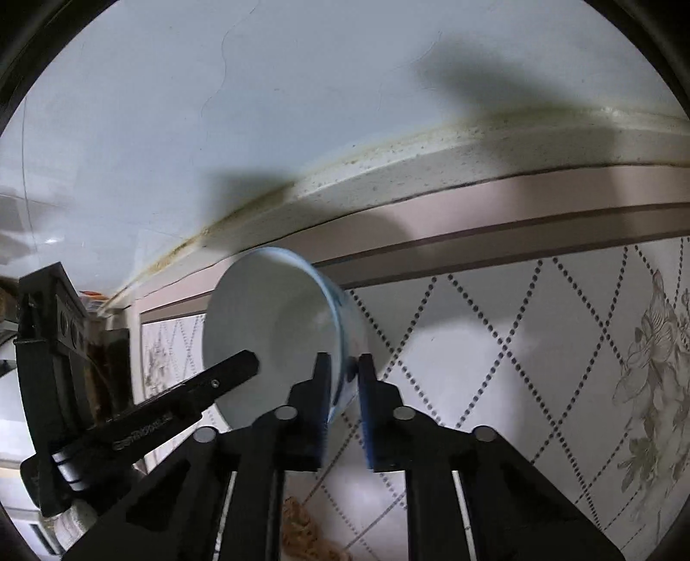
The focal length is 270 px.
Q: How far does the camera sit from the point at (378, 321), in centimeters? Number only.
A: 17.1
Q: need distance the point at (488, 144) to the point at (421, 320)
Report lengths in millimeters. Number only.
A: 110
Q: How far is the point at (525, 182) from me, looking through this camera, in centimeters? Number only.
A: 12.9
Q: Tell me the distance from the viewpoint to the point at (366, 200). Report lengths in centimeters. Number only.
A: 17.3
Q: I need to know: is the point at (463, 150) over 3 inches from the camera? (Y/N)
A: Y
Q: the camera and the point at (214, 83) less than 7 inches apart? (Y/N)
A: Y
